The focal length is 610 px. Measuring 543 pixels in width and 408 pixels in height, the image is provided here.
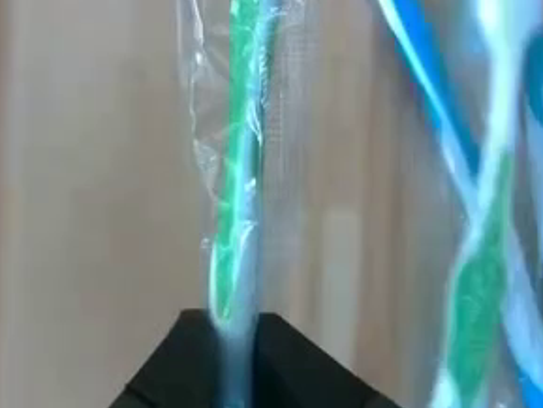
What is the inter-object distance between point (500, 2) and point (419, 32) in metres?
0.017

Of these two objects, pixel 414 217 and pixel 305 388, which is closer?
pixel 305 388

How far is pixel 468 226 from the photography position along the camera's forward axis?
15.1 centimetres

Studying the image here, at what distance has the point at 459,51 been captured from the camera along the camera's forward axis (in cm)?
15.7

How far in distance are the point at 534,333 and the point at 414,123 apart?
59mm

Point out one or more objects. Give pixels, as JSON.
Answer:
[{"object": "wrapped green toothbrush", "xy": [230, 354]}]

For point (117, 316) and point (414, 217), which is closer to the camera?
point (117, 316)

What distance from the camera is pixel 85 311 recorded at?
0.440 ft

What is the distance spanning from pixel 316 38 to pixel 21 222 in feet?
0.271

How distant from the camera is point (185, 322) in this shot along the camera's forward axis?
0.100 metres

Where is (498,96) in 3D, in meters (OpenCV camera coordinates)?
(0.050, -0.024, 0.147)

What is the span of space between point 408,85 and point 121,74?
71 millimetres

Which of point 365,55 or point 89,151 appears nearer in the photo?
point 89,151

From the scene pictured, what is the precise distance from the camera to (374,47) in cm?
15.7

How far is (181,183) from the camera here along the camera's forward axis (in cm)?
14.2

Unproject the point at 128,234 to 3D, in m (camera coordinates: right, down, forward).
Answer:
(-0.033, 0.007, 0.138)

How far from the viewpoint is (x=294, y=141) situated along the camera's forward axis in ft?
0.493

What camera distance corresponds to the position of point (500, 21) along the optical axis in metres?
0.145
